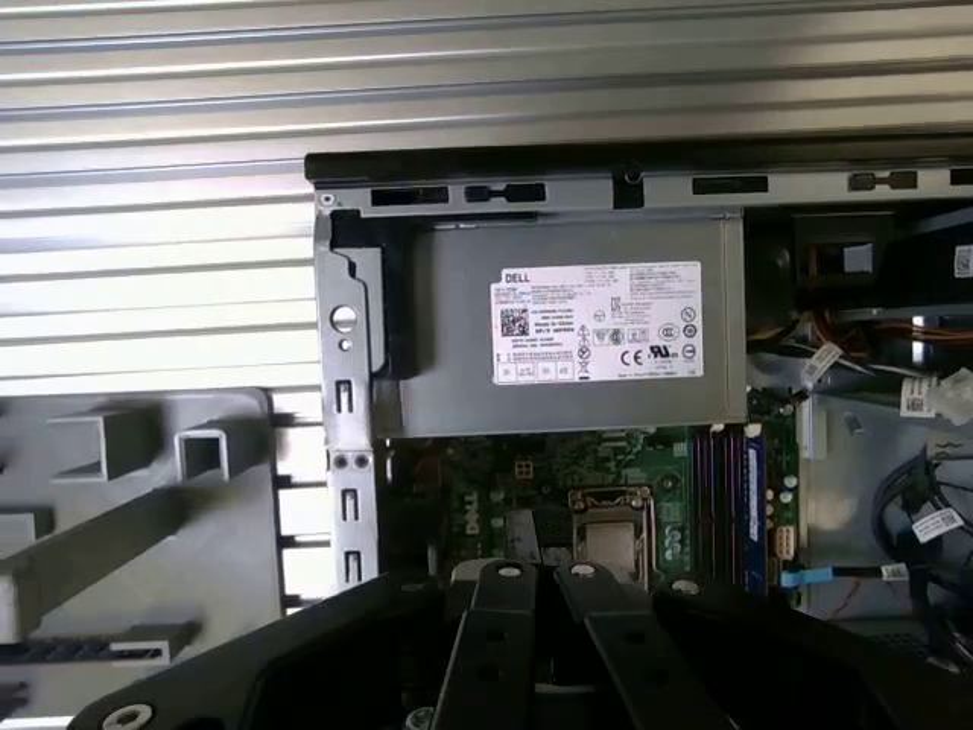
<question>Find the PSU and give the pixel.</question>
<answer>(x=564, y=327)</answer>
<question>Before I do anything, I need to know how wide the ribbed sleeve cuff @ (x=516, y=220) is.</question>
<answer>ribbed sleeve cuff not visible</answer>
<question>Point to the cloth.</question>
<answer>no cloth visible</answer>
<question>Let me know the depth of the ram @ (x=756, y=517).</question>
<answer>~34.5 cm</answer>
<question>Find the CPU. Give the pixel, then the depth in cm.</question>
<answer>(x=610, y=536), 36.7 cm</answer>
